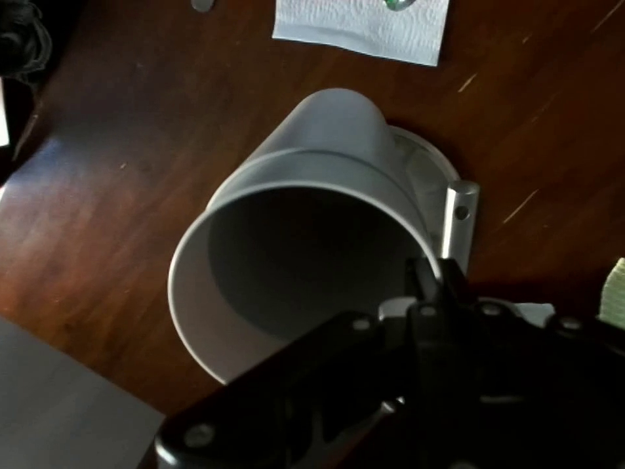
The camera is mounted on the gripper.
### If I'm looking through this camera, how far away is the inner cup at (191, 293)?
0.174 m from the camera.

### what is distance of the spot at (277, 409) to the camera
Roughly 0.093 m from the viewpoint.

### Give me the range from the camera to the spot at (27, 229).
It's about 0.595 m away.

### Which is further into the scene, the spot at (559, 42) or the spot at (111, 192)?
The spot at (111, 192) sits farther back.

